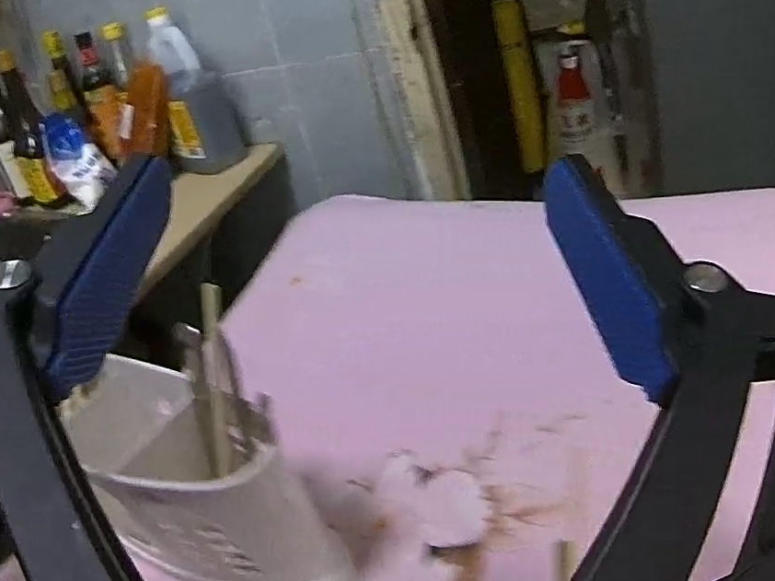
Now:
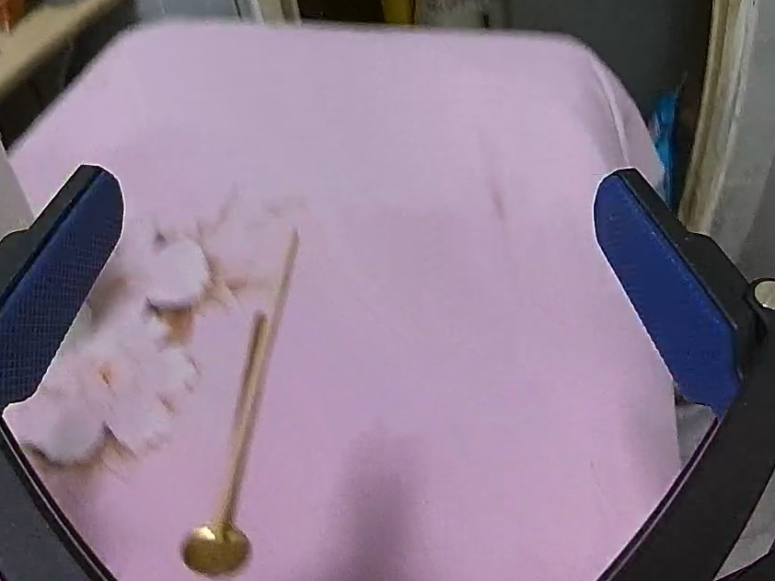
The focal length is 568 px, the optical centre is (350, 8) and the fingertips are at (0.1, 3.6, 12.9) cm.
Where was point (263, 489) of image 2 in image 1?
out of view
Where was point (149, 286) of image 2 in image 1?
[421, 526]
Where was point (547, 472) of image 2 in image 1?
out of view
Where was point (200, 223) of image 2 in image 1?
[467, 452]
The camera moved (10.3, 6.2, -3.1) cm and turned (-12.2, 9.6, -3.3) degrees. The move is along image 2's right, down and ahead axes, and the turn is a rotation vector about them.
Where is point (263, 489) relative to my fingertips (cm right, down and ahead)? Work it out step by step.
Match in image 1: out of view, so can't triangulate
Depth ≈ 17.1 cm
Right of the camera ≈ -3.6 cm
Down from the camera ≈ 20.1 cm
From the fingertips = (right, down, depth) - fingertips = (-3.6, 20.1, 17.1) - (0.1, 3.6, 12.9) = (-3.7, 16.5, 4.2) cm
Is that point where the fingertips would close? no
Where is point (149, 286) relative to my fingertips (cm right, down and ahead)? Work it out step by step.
Match in image 1: (421, 526)
Lens distortion: too large to triangulate
Depth ≈ 29.2 cm
Right of the camera ≈ -11.9 cm
Down from the camera ≈ 16.5 cm
From the fingertips = (right, down, depth) - fingertips = (-11.9, 16.5, 29.2) - (0.1, 3.6, 12.9) = (-12.0, 12.9, 16.3) cm
Is that point where the fingertips would close? no
